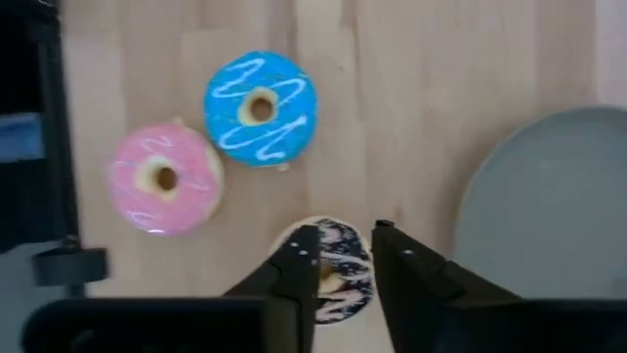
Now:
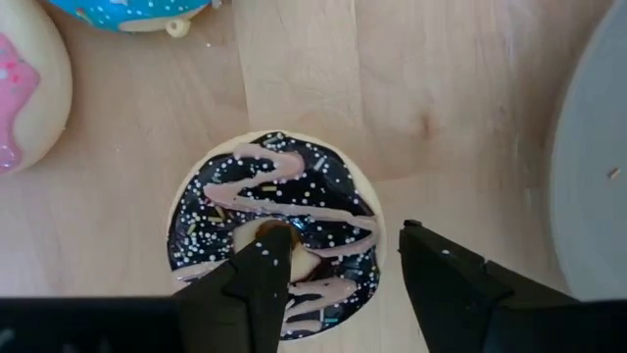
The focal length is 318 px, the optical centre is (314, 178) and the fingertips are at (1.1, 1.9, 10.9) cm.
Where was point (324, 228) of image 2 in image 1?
[348, 265]
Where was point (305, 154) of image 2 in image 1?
[341, 230]
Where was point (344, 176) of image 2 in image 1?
[358, 241]
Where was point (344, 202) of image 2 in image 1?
[357, 253]
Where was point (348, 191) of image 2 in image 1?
[359, 248]
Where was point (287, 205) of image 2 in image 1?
[331, 253]
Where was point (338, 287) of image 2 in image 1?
[354, 295]
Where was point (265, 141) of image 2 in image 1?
[322, 222]
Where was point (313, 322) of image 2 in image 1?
[339, 313]
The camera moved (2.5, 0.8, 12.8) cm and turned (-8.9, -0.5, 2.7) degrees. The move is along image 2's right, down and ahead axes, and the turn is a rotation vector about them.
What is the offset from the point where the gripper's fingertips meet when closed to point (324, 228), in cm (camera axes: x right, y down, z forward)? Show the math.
Match in image 1: (348, 265)
Lens distortion: small, but the shift is too small to rely on once the turn is undone
Depth ≈ 11.3 cm
Right of the camera = (x - centre x) × depth / focal length = (324 - 314) × 11.3 / 318 = 0.4 cm
Down from the camera = (y - centre y) × depth / focal length = (228 - 178) × 11.3 / 318 = 1.8 cm
Offset = (right, down, depth) - fingertips = (0.4, 1.8, 11.3) - (1.1, 1.9, 10.9) = (-0.7, -0.1, 0.4) cm
Would closing now pinch that exact spot? yes
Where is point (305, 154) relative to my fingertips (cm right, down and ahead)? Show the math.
Match in image 1: (341, 230)
Lens distortion: small
Corrected for the turn = (341, 230) rotated by (8.9, 0.5, -2.7) degrees = (345, 179)
Disparity in x = 345 - 305 = 40 px
Pixels from centre = 345 - 314 = 31 px
Depth = (focal length × move right - pixels from centre × move ahead) / disparity = (318 × 2.5 - 31 × 12.8) / 40 = (795 - 396.8) / 40 = 398.2 / 40 = 10.0 cm
Right of the camera = (x - centre x) × depth / focal length = (305 - 314) × 10.0 / 318 = -0.3 cm
Down from the camera = (y - centre y) × depth / focal length = (154 - 178) × 10.0 / 318 = -0.8 cm
Offset = (right, down, depth) - fingertips = (-0.3, -0.8, 10.0) - (1.1, 1.9, 10.9) = (-1.4, -2.7, -0.9) cm
Would closing now pinch that exact spot? no
